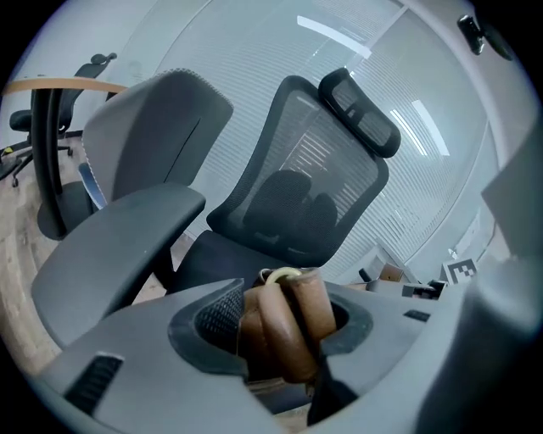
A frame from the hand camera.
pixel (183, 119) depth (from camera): 8.7in.
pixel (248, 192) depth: 13.4in.
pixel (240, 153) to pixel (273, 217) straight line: 14.9in.
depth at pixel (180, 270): 10.2in.
